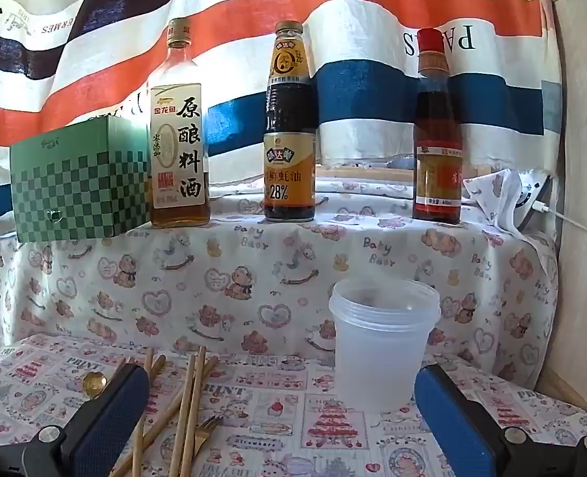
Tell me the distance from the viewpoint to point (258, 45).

34.8 centimetres

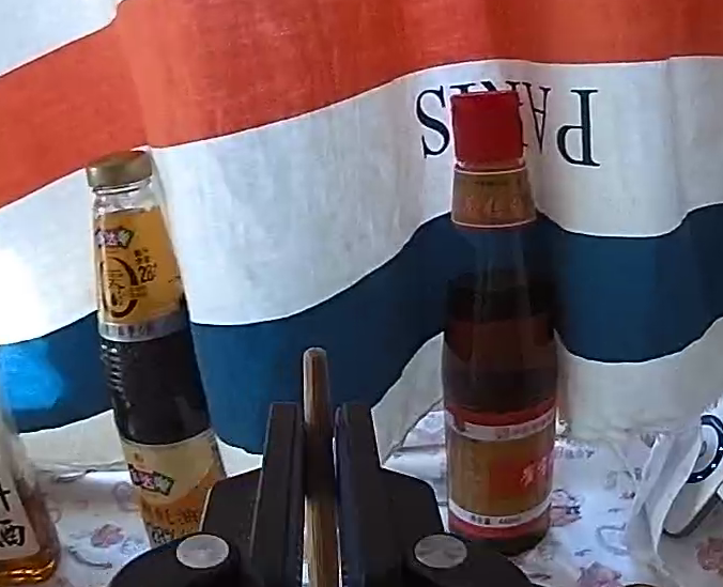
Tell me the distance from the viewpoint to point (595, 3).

24.2 centimetres

